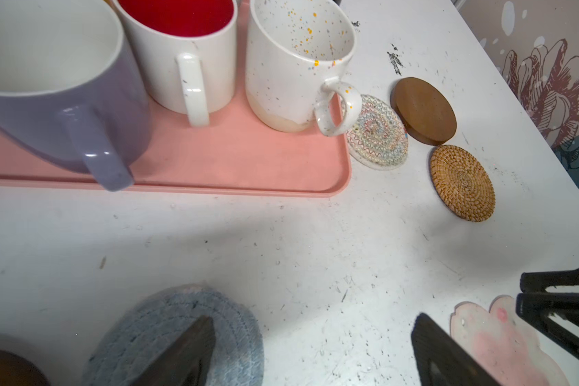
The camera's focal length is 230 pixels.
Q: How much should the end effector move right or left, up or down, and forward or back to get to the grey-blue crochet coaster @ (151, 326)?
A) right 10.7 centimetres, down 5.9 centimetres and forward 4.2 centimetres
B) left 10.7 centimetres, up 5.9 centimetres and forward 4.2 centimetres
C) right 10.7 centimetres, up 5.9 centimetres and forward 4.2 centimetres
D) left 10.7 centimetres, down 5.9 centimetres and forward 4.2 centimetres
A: D) left 10.7 centimetres, down 5.9 centimetres and forward 4.2 centimetres
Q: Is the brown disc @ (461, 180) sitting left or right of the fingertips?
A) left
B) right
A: B) right
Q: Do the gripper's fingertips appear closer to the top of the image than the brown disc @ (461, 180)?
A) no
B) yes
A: A) no
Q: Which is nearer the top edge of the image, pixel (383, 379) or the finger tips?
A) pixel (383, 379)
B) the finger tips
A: B) the finger tips
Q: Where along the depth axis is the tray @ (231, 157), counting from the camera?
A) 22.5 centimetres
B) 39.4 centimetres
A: A) 22.5 centimetres
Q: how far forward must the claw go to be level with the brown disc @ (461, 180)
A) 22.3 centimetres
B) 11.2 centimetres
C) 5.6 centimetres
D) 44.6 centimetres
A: A) 22.3 centimetres
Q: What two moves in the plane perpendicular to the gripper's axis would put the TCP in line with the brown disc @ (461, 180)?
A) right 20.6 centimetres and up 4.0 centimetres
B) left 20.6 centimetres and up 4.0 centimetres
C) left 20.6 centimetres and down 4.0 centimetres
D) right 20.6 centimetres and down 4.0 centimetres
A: D) right 20.6 centimetres and down 4.0 centimetres
